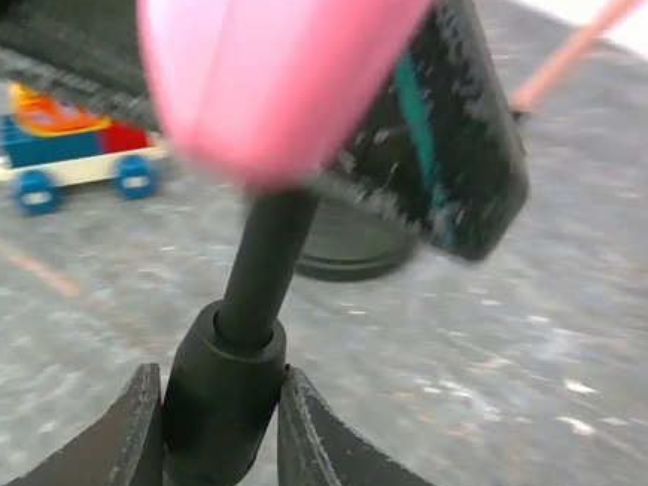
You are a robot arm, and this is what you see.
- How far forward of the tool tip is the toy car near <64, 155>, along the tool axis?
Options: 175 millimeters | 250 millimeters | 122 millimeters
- 250 millimeters
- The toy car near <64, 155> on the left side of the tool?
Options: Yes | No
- Yes
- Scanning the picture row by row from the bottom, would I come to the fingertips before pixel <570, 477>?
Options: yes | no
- no
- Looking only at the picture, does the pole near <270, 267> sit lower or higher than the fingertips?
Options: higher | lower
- higher
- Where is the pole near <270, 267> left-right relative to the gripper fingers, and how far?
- 8 millimeters right
